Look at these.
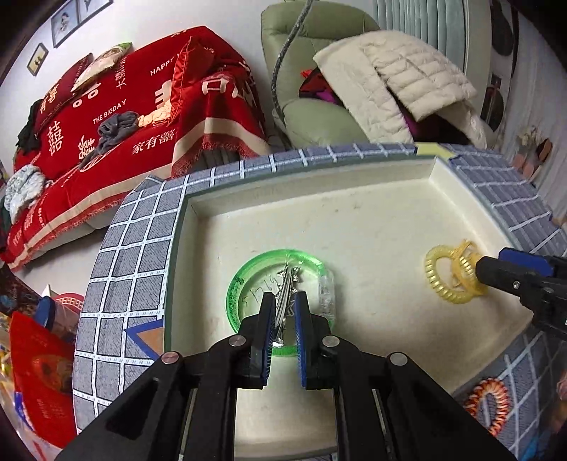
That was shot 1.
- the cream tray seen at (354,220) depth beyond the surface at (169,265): 0.053 m
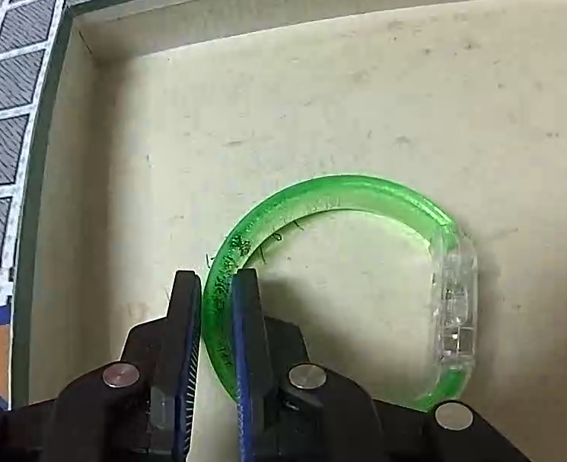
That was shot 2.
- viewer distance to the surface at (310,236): 0.141 m
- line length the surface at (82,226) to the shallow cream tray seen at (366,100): 0.107 m
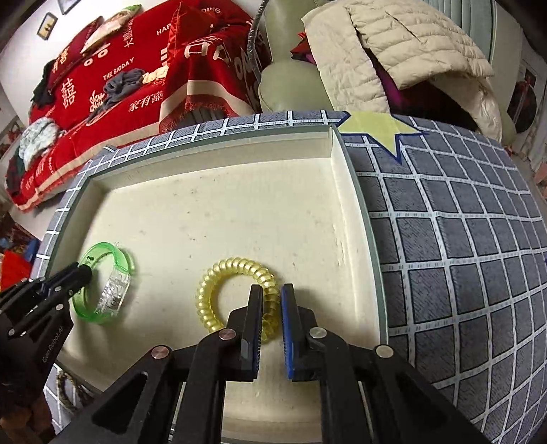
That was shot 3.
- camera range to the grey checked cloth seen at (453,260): 0.121 m
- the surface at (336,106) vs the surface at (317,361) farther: The surface at (336,106)
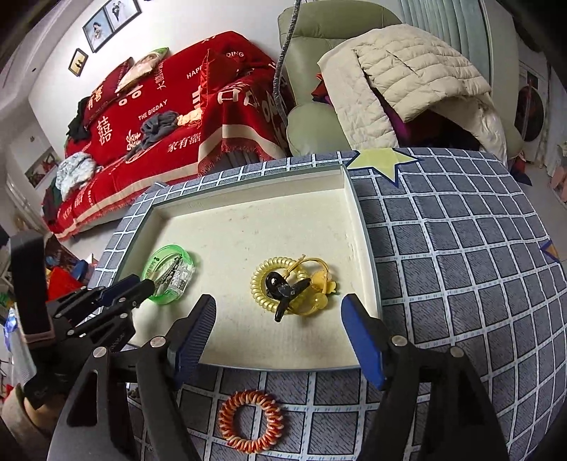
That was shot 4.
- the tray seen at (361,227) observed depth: 0.182 m
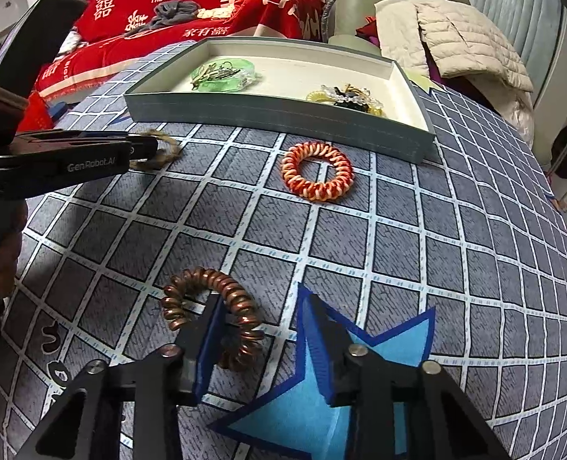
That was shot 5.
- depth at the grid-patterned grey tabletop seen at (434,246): 0.154 m
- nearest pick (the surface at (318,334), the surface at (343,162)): The surface at (318,334)
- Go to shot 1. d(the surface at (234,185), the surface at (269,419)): 0.190 m
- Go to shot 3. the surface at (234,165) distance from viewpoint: 0.198 m
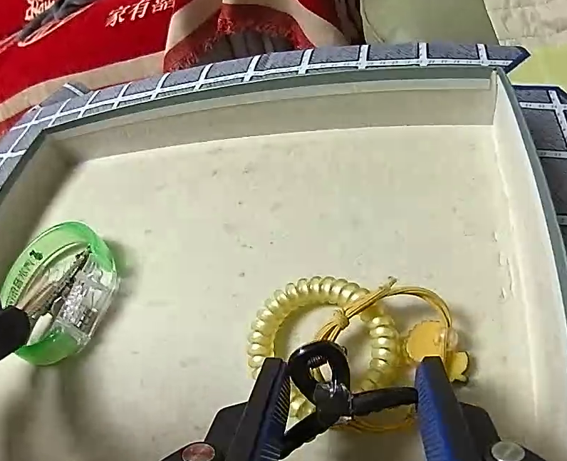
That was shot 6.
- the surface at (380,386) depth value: 0.131 m
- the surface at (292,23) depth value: 0.742 m
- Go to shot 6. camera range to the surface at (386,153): 0.209 m
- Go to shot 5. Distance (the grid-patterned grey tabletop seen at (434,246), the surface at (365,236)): 0.054 m
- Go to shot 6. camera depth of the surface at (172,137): 0.255 m
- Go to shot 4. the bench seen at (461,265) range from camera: 0.154 m
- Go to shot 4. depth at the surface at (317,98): 0.678 m
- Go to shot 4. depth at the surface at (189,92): 1.104 m
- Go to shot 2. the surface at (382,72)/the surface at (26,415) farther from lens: The surface at (382,72)
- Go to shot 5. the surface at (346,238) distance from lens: 0.152 m
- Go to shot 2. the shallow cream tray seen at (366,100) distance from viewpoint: 0.162 m
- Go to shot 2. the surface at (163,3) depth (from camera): 0.162 m
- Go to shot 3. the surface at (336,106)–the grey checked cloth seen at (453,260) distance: 0.362 m
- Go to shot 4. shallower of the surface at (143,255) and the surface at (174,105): The surface at (143,255)
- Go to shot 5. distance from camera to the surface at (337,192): 0.161 m
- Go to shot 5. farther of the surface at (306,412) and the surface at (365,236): The surface at (365,236)
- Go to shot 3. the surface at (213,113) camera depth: 0.756 m
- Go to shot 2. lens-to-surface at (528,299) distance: 0.127 m
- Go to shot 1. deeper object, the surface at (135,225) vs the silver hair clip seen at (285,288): The surface at (135,225)
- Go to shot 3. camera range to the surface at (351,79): 0.363 m
